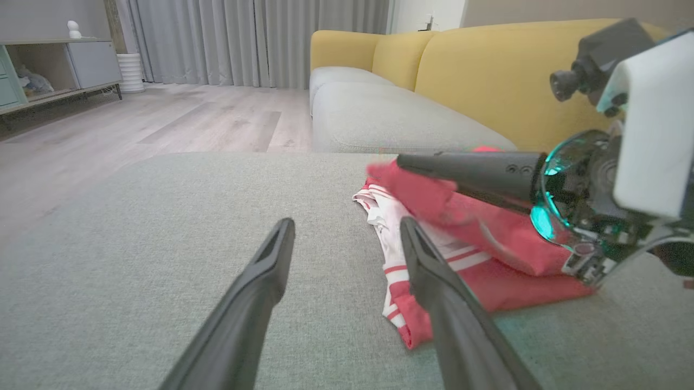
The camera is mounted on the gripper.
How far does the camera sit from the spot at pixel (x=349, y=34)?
100.6 inches

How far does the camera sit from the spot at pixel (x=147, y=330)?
6.8 inches

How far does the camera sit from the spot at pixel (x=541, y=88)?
28.1 inches

